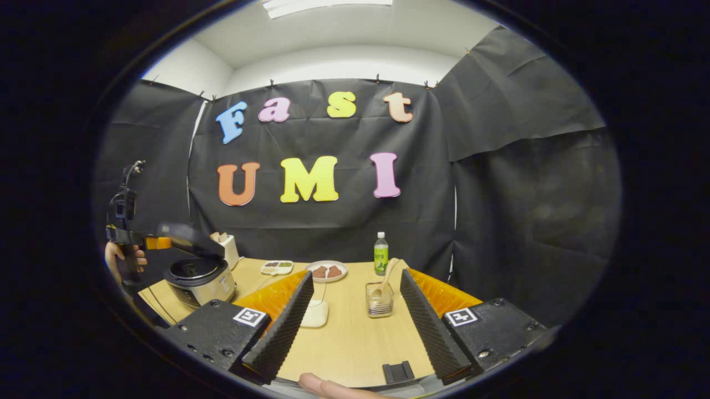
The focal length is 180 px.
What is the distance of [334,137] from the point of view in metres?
1.05

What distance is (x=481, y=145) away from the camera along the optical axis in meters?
0.73

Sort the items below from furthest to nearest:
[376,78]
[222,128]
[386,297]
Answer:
1. [376,78]
2. [222,128]
3. [386,297]

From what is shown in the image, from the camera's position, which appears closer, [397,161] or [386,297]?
[386,297]

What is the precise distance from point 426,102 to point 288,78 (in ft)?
3.71

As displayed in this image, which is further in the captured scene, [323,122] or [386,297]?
[323,122]

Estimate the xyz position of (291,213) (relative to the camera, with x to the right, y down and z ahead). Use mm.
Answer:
(-376, 66, 1004)

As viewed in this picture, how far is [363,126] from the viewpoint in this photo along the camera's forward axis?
1.06m

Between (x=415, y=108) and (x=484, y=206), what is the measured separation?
2.941 feet

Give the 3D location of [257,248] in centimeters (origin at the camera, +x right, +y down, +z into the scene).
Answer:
(-59.6, 31.2, 94.0)

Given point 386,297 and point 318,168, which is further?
point 318,168

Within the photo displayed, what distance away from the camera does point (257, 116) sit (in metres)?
0.95

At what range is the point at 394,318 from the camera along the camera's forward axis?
411 millimetres

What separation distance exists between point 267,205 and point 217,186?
384 millimetres

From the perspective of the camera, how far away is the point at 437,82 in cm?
100.6

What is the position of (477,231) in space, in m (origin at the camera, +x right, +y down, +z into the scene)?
(0.693, 0.181, 0.819)

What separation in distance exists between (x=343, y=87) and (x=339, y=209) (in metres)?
1.03

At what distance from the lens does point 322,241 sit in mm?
1012

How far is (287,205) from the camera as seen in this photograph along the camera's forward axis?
1.00 m

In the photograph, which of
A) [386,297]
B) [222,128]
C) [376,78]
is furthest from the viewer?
[376,78]

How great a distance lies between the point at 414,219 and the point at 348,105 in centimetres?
98.0

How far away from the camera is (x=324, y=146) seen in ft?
3.45

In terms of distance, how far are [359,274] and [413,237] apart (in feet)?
1.53
